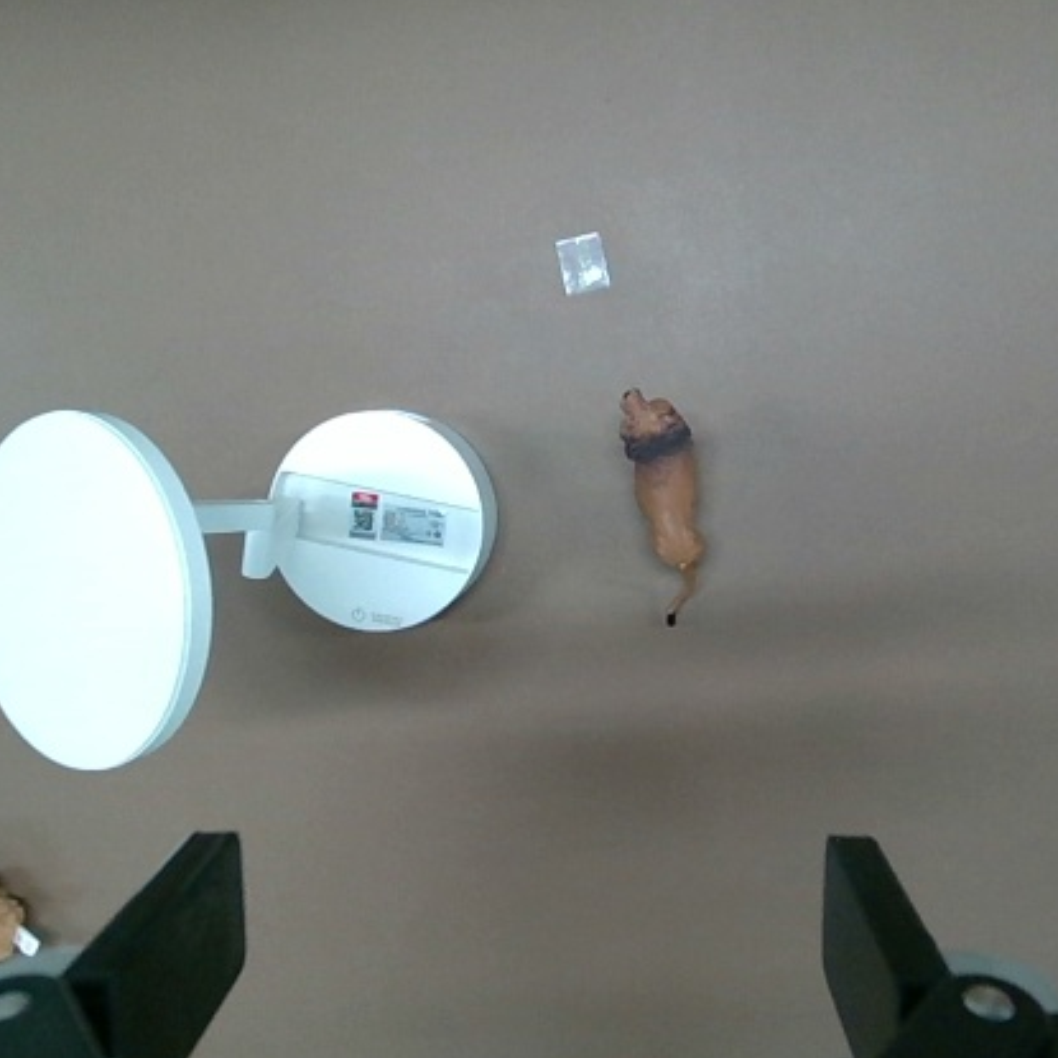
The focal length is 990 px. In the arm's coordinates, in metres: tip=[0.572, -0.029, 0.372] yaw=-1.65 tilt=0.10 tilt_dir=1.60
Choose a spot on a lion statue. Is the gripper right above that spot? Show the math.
Lion statue: pixel (666, 488)
Spot straight below the gripper: (649, 529)
Error right in the image ≈ 0.012 m
Error up in the image ≈ 0.028 m
Image right, in the arm's axes = (cos(yaw), sin(yaw)) = (cos(-1.65), sin(-1.65)) = (-0.079, -0.997)
Image up, in the arm's axes = (-sin(yaw), cos(yaw)) = (0.997, -0.079)
Move = error right · image right + error up · image up = 0.012 · (-0.079, -0.997) + 0.028 · (0.997, -0.079) = (0.027, -0.014) m
Target = tip + move = (0.572, -0.029) + (0.027, -0.014) = (0.599, -0.043) m
Distance to move = √(0.027² + (-0.014)²) = 0.030 m
Lined up (within 0.02 m)? 0.030 ≥ 0.02, so no
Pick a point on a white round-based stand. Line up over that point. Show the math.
White round-based stand: pixel (383, 521)
Spot straight below the gripper: (649, 529)
Error right in the image ≈ -0.140 m
Error up in the image ≈ 0.009 m
Image right, in the arm's axes = (cos(yaw), sin(yaw)) = (cos(-1.65), sin(-1.65)) = (-0.079, -0.997)
Image up, in the arm's axes = (-sin(yaw), cos(yaw)) = (0.997, -0.079)
Move = error right · image right + error up · image up = -0.140 · (-0.079, -0.997) + 0.009 · (0.997, -0.079) = (0.020, 0.139) m
Target = tip + move = (0.572, -0.029) + (0.020, 0.139) = (0.592, 0.110) m
Distance to move = √(0.020² + 0.139²) = 0.140 m
Lined up already (within 0.02 m)? 0.140 ≥ 0.02, so no
